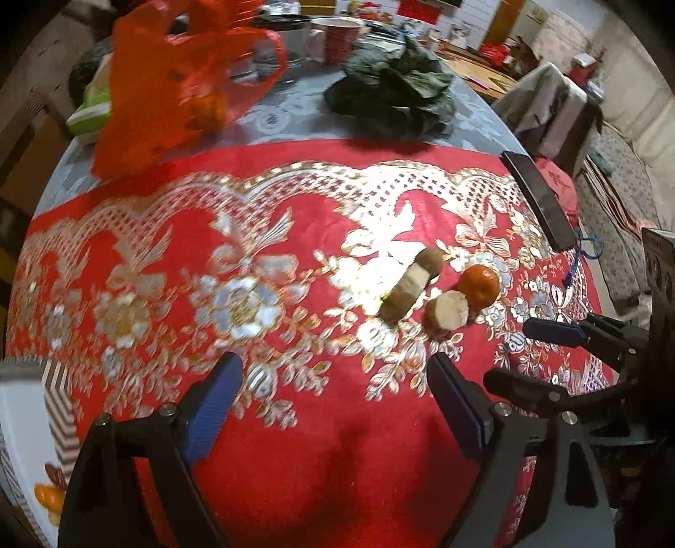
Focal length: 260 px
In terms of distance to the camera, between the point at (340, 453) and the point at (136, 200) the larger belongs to the point at (136, 200).
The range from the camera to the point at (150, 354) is 6.0 inches.
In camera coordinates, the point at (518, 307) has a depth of 8.0 inches.
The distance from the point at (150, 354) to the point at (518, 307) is 12.6 inches.
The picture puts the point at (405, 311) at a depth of 6.7 inches.
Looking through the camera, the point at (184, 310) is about 6.6 inches away.
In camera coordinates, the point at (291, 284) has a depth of 7.3 inches.
